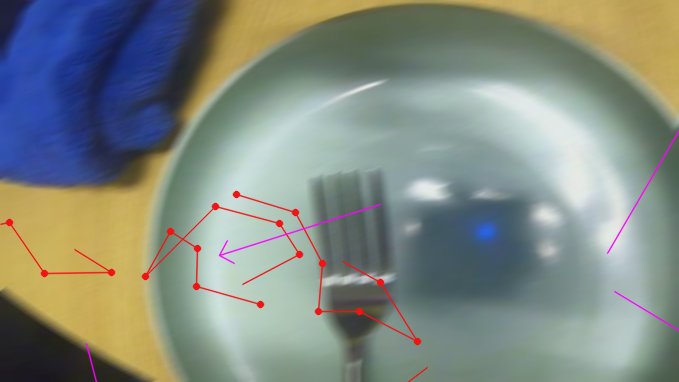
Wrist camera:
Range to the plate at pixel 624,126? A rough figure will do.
10 cm.
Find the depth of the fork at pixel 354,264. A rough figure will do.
13 cm.
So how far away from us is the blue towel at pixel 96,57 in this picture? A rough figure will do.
12 cm.
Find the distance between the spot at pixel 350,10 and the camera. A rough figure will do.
15 cm.
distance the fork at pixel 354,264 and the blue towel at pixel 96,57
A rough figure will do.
15 cm.
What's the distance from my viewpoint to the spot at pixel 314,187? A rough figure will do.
14 cm.
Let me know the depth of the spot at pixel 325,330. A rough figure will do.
13 cm.
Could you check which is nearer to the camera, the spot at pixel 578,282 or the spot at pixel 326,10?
The spot at pixel 578,282.
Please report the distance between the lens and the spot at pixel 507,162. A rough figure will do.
12 cm.
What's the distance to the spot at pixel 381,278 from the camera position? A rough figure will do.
13 cm.
